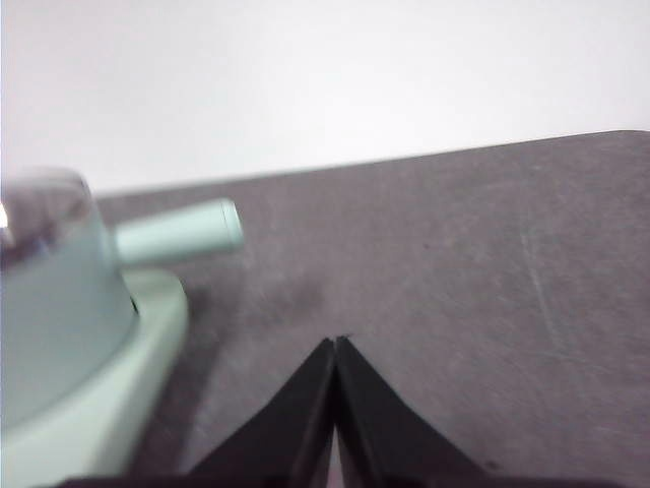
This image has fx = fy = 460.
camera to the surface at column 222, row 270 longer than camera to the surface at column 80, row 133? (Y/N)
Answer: N
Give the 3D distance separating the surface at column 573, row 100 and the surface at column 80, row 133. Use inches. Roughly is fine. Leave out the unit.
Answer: 29
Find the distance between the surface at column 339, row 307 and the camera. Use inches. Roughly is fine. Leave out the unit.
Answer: 15
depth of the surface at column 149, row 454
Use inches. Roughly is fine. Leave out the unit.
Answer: 11
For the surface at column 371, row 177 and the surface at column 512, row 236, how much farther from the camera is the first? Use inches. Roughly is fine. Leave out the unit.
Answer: 8
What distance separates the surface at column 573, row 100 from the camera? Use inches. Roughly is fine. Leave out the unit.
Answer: 27
